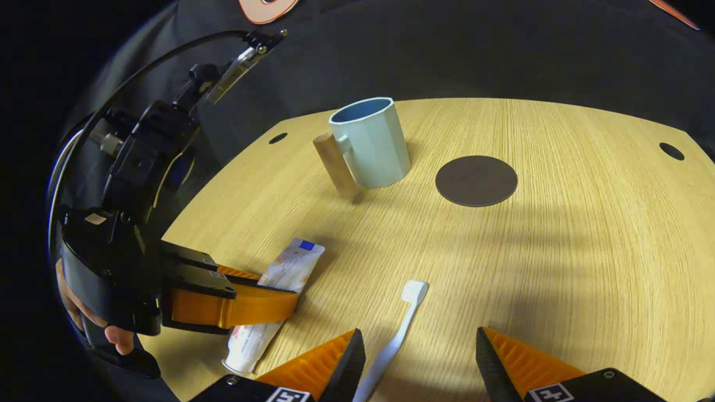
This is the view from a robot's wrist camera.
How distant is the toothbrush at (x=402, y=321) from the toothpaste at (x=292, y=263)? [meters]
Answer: 0.111 m.
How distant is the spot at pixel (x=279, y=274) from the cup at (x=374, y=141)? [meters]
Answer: 0.175 m.
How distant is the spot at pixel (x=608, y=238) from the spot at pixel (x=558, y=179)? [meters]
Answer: 0.099 m.
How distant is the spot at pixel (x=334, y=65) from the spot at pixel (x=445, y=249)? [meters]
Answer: 0.546 m.
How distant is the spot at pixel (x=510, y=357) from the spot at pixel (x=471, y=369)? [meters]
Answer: 0.056 m.
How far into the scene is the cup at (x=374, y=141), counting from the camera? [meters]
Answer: 0.260 m.
